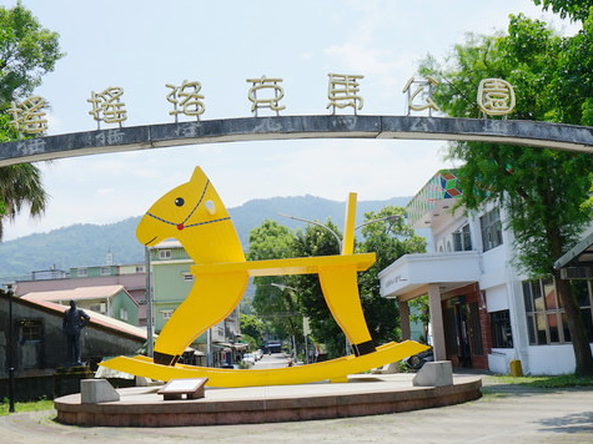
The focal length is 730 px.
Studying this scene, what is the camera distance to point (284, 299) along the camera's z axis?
2036 inches

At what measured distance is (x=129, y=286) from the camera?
60.7 m

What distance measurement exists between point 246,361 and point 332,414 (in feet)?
145

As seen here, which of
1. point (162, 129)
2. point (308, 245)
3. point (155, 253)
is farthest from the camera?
point (155, 253)

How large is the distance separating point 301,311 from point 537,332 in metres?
15.9

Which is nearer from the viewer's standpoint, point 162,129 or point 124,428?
point 162,129

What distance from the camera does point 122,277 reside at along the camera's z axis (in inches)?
2433

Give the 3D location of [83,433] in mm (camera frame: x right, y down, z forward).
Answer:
(-4233, 4203, 14117)

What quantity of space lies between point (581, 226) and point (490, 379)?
6086 mm

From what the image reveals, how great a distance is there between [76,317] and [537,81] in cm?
1695

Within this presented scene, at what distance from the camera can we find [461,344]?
116 ft

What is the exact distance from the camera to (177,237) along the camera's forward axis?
59.8 ft

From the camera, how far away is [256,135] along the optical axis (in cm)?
791

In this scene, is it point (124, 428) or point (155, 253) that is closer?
point (124, 428)

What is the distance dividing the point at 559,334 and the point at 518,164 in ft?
27.9

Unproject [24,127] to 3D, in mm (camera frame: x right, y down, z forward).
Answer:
(-2981, -1034, 7734)

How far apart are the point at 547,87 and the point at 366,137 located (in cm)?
733

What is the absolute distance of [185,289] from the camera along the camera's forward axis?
55.4 m

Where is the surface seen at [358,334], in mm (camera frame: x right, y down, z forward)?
(1482, 2714, 17646)

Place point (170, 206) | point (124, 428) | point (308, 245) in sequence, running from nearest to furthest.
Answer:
point (124, 428), point (170, 206), point (308, 245)

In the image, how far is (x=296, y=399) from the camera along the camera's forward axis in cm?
1443

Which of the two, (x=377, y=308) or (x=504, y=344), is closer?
(x=504, y=344)

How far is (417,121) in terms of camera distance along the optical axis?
823 cm
